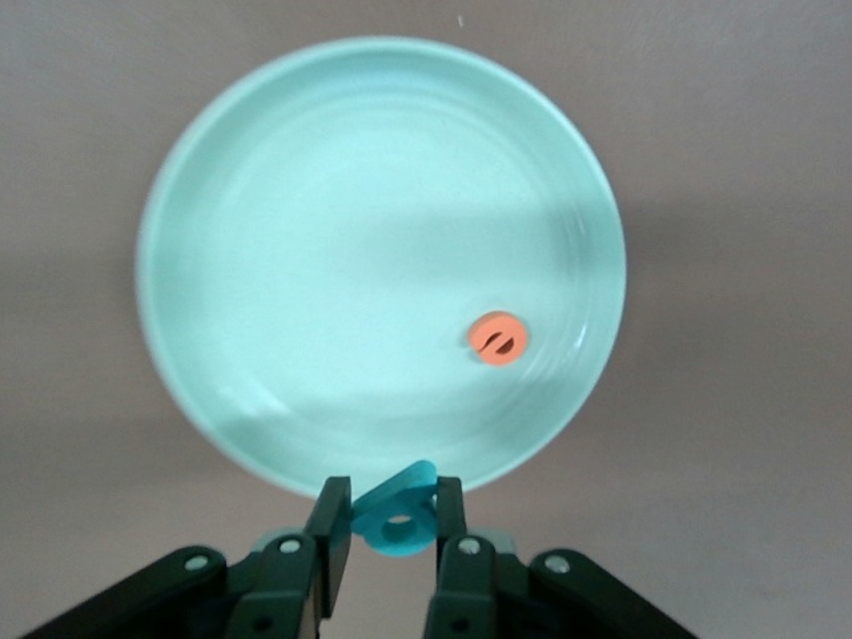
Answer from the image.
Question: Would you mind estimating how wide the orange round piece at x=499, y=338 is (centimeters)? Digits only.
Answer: 2.7

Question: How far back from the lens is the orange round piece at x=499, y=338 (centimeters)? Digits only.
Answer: 24.0

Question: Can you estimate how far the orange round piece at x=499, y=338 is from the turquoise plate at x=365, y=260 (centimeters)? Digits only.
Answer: 7.1

